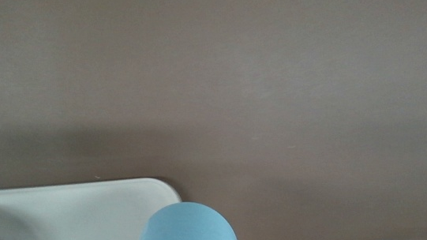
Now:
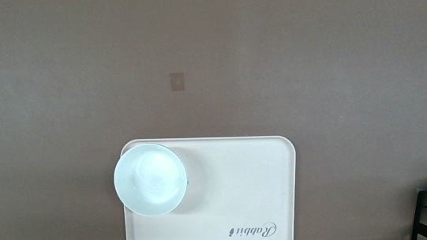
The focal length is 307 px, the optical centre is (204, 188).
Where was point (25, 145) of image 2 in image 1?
out of view
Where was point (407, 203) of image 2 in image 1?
out of view
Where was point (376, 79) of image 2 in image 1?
[309, 72]
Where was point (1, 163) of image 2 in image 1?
out of view
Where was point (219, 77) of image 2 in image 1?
[32, 78]
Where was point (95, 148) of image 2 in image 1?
out of view
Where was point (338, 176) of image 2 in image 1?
[256, 232]
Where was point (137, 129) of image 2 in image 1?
out of view
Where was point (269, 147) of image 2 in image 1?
[138, 194]
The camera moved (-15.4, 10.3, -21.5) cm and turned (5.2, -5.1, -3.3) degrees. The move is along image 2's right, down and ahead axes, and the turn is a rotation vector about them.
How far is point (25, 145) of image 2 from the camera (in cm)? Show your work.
Match in image 1: out of view, so can't triangulate
Estimated depth: about 55.0 cm
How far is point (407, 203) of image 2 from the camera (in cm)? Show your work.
Match in image 1: out of view, so can't triangulate
Estimated depth: about 54.3 cm
